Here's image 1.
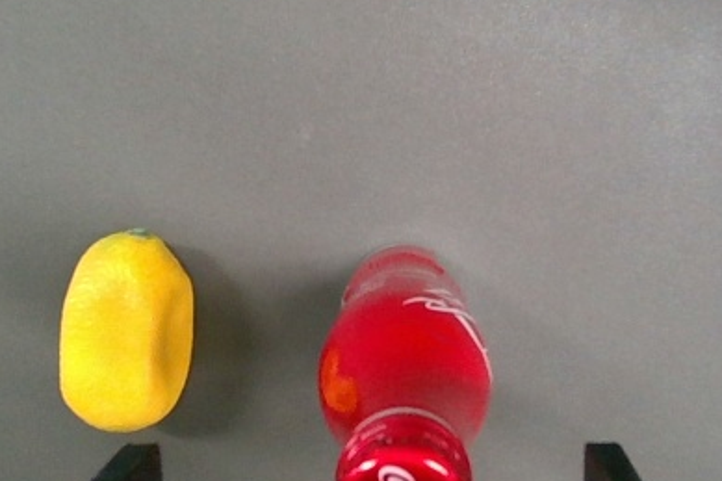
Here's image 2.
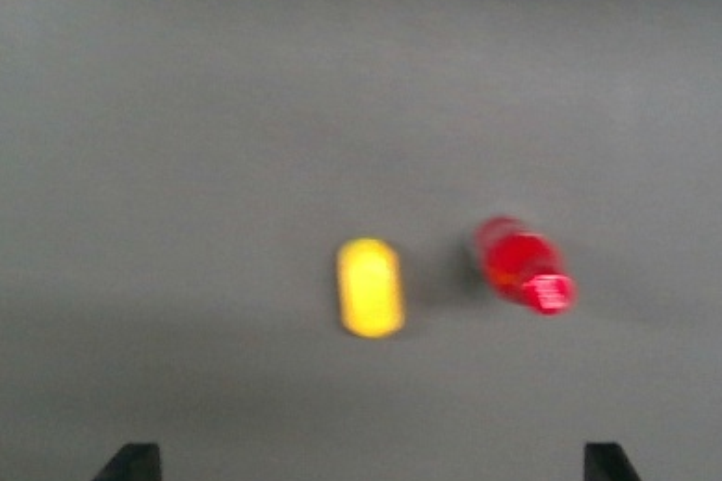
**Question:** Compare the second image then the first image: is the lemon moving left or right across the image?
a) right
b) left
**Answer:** b)

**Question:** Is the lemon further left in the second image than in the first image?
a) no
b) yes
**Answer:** a)

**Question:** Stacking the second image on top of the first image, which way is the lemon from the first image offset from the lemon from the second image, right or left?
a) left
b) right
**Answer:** a)

